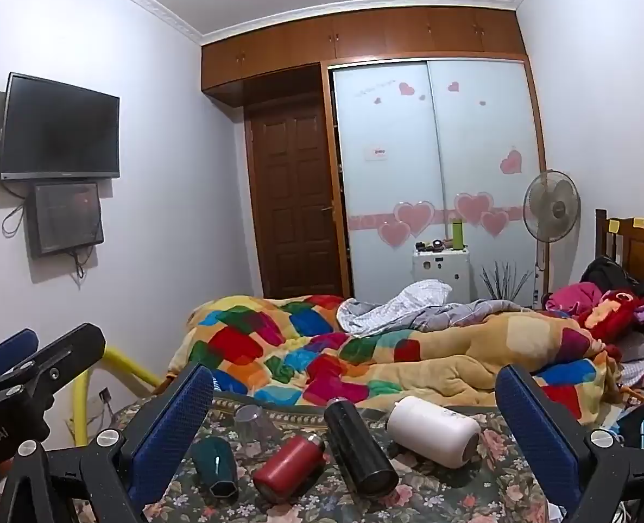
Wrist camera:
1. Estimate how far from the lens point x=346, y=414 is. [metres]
~0.511 metres
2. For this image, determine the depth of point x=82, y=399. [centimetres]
~107.6 centimetres
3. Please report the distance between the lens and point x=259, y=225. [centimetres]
~315.6 centimetres
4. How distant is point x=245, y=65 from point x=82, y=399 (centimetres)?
~246.1 centimetres
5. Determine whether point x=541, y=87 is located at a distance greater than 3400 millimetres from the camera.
nope
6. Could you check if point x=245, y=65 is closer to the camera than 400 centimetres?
yep
